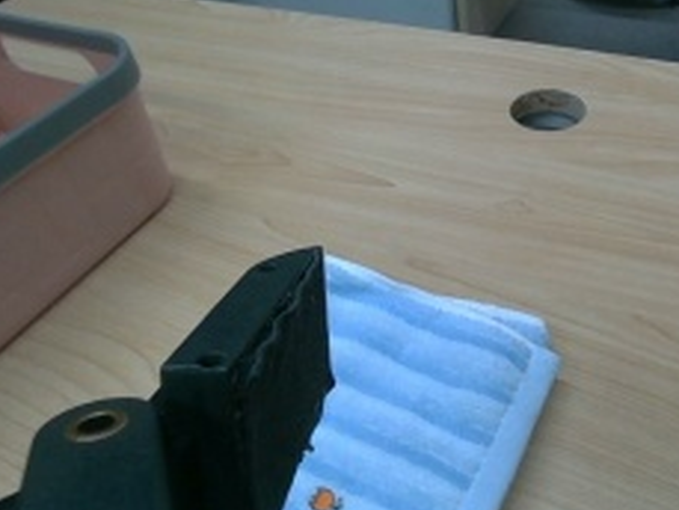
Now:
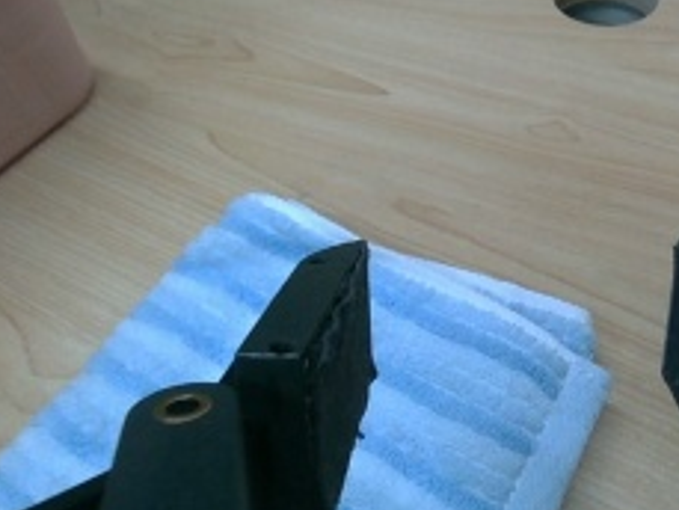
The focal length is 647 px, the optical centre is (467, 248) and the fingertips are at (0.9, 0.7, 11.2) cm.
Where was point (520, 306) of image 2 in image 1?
[499, 318]
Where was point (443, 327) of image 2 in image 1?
[451, 333]
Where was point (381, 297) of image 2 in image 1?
[404, 316]
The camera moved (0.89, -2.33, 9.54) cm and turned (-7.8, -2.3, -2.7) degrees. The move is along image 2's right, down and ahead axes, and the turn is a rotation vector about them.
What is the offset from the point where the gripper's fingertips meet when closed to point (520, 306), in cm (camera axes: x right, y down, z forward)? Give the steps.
Match in image 1: (499, 318)
Lens distortion: small
With the camera's turn undone = (499, 318) rotated by (7.8, 2.3, 2.7) degrees = (524, 232)
Parallax in y = 232 − 306 = -74 px
Pixels from centre = 232 − 248 = -16 px
Depth = (focal length × move down − pixels from centre × move ahead) / parallax = (647 × (-2.33) − (-16) × 9.54) / (-74) = (-1507.51 − (-152.64)) / (-74) = -1354.87 / (-74) = 18.3 cm
Right of the camera = (x − centre x) × depth / focal length = (520 − 467) × 18.3 / 647 = 1.5 cm
Down from the camera = (y − centre y) × depth / focal length = (306 − 248) × 18.3 / 647 = 1.6 cm
Offset = (right, down, depth) − fingertips = (1.5, 1.6, 18.3) − (0.9, 0.7, 11.2) = (0.6, 0.9, 7.1) cm
Between the fingers? no
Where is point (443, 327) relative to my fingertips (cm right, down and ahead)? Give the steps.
Match in image 1: (451, 333)
Lens distortion: small
With the camera's turn undone = (451, 333) rotated by (7.8, 2.3, 2.7) degrees = (475, 244)
Parallax in y = 244 − 327 = -83 px
Pixels from centre = 244 − 248 = -4 px
Depth = (focal length × move down − pixels from centre × move ahead) / parallax = (647 × (-2.33) − (-4) × 9.54) / (-83) = (-1507.51 − (-38.16)) / (-83) = -1469.35 / (-83) = 17.7 cm
Right of the camera = (x − centre x) × depth / focal length = (443 − 467) × 17.7 / 647 = -0.7 cm
Down from the camera = (y − centre y) × depth / focal length = (327 − 248) × 17.7 / 647 = 2.2 cm
Offset = (right, down, depth) − fingertips = (-0.7, 2.2, 17.7) − (0.9, 0.7, 11.2) = (-1.6, 1.5, 6.5) cm
Between the fingers? no
